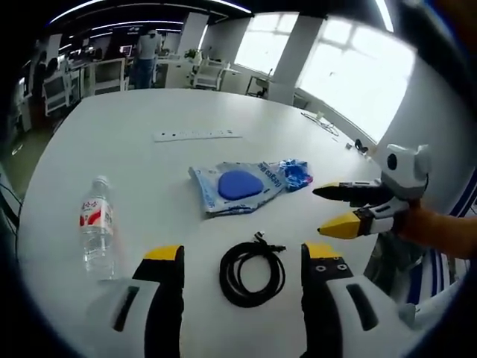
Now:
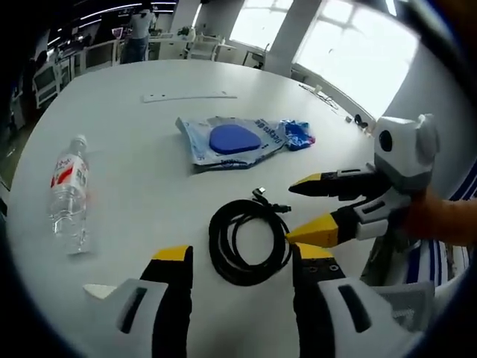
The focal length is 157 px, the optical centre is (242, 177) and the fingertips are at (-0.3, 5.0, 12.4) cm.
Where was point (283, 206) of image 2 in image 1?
[279, 247]
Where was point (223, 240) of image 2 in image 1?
[230, 273]
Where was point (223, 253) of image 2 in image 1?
[230, 283]
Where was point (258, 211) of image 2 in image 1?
[259, 250]
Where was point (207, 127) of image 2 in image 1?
[216, 174]
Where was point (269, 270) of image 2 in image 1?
[266, 296]
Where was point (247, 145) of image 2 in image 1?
[251, 191]
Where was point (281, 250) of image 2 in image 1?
[276, 281]
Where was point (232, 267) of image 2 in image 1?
[238, 293]
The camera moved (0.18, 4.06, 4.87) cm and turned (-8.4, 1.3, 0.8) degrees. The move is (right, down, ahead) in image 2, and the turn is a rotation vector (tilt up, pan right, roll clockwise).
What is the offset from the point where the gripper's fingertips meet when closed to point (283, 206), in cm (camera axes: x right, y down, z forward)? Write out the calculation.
Same point in image 1: (279, 247)
Lens distortion: too large to triangulate
Depth ≈ 21.4 cm
Right of the camera ≈ 5.8 cm
Down from the camera ≈ 4.2 cm
From the fingertips = (right, down, depth) - fingertips = (5.8, 4.2, 21.4) - (-0.3, 5.0, 12.4) = (6.1, -0.8, 9.0) cm
Between the fingers? no
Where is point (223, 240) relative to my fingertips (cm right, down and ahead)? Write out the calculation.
Same point in image 1: (230, 273)
Lens distortion: too large to triangulate
Depth ≈ 16.8 cm
Right of the camera ≈ -2.2 cm
Down from the camera ≈ 7.2 cm
From the fingertips = (right, down, depth) - fingertips = (-2.2, 7.2, 16.8) - (-0.3, 5.0, 12.4) = (-1.9, 2.2, 4.4) cm
Between the fingers? no
